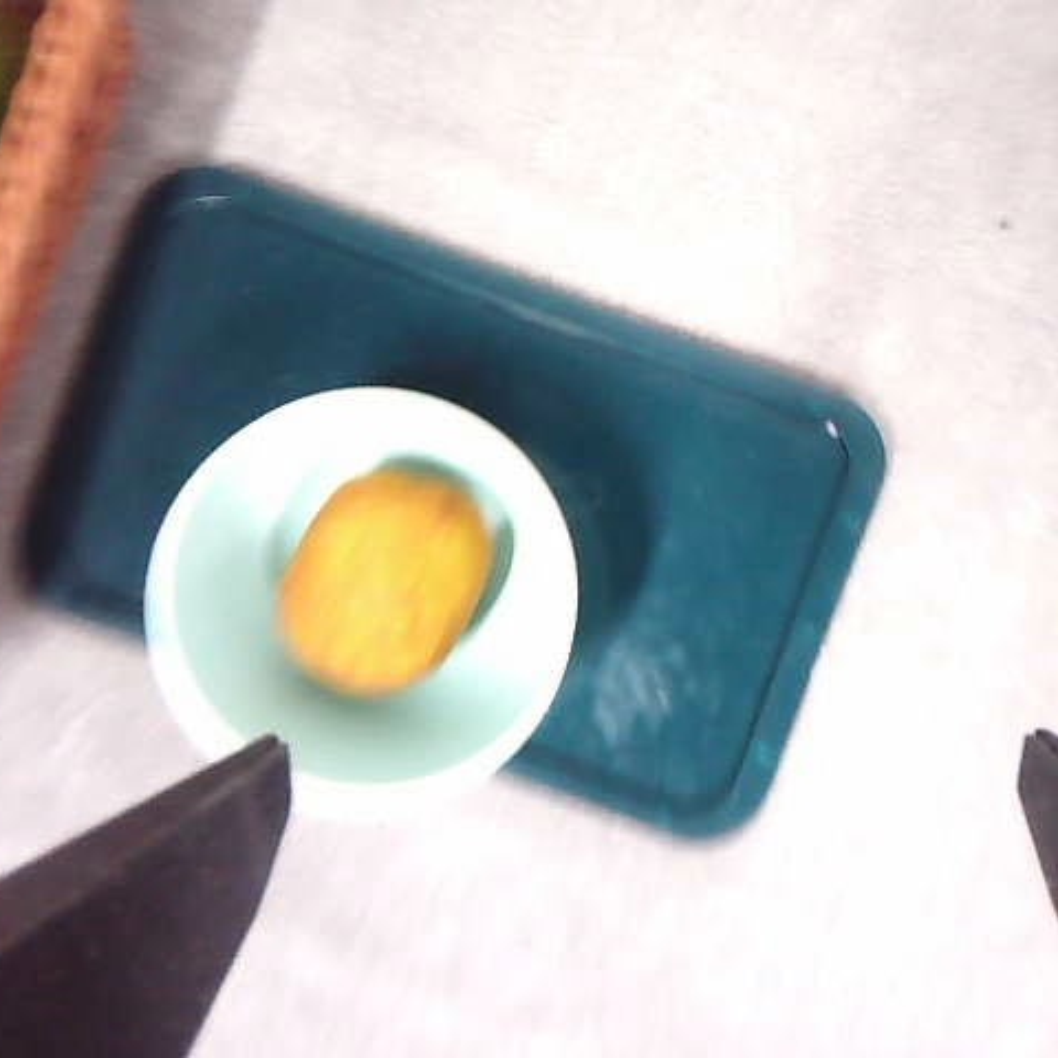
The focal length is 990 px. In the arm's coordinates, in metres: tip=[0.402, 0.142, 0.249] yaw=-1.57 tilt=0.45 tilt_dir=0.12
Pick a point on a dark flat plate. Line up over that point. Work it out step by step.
Dark flat plate: at (684, 508)
Where the gripper would land: (687, 664)
Gap right in the picture ≈ -0.001 m
Gap up in the picture ≈ 0.053 m
Picture right, in the arm's axes = (cos(yaw), sin(yaw)) = (cos(-1.57), sin(-1.57)) = (0.001, -1.000)
Picture up, in the arm's axes = (-sin(yaw), cos(yaw)) = (1.000, 0.001)
Move = gap right × picture right + gap up × picture up = -0.001 × (0.001, -1.000) + 0.053 × (1.000, 0.001) = (0.053, 0.001) m
New position = tip + move = (0.402, 0.142) + (0.053, 0.001) = (0.455, 0.143) m
Distance to move = √(0.053² + 0.001²) = 0.053 m
Lined up to begin with (within 0.02 m)? 0.053 ≥ 0.02, so no
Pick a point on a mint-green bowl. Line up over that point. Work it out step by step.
Mint-green bowl: at (219, 662)
Where the gripper would land: (687, 664)
Gap right in the picture ≈ -0.139 m
Gap up in the picture ≈ 0.000 m
Picture right, in the arm's axes = (cos(yaw), sin(yaw)) = (cos(-1.57), sin(-1.57)) = (0.001, -1.000)
Picture up, in the arm's axes = (-sin(yaw), cos(yaw)) = (1.000, 0.001)
Move = gap right × picture right + gap up × picture up = -0.139 × (0.001, -1.000) + 0.000 × (1.000, 0.001) = (0.000, 0.139) m
New position = tip + move = (0.402, 0.142) + (0.000, 0.139) = (0.402, 0.281) m
Distance to move = √(0.000² + 0.139²) = 0.139 m
Lined up to begin with (within 0.02 m)? 0.139 ≥ 0.02, so no
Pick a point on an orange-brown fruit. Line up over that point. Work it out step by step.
Orange-brown fruit: at (384, 578)
Where the gripper would land: (687, 664)
Gap right in the picture ≈ -0.089 m
Gap up in the picture ≈ 0.026 m
Picture right, in the arm's axes = (cos(yaw), sin(yaw)) = (cos(-1.57), sin(-1.57)) = (0.001, -1.000)
Picture up, in the arm's axes = (-sin(yaw), cos(yaw)) = (1.000, 0.001)
Move = gap right × picture right + gap up × picture up = -0.089 × (0.001, -1.000) + 0.026 × (1.000, 0.001) = (0.026, 0.089) m
New position = tip + move = (0.402, 0.142) + (0.026, 0.089) = (0.428, 0.231) m
Distance to move = √(0.026² + 0.089²) = 0.093 m
Lined up to begin with (within 0.02 m)? 0.093 ≥ 0.02, so no
